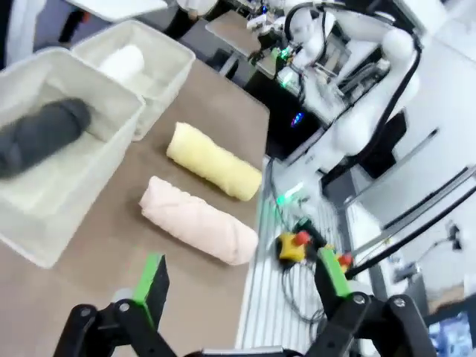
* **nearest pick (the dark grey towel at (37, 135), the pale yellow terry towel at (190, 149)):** The dark grey towel
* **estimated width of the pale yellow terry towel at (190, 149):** 7.2cm
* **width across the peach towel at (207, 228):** 7.5cm
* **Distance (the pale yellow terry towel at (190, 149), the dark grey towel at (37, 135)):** 29.3cm
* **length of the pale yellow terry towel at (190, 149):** 20.9cm
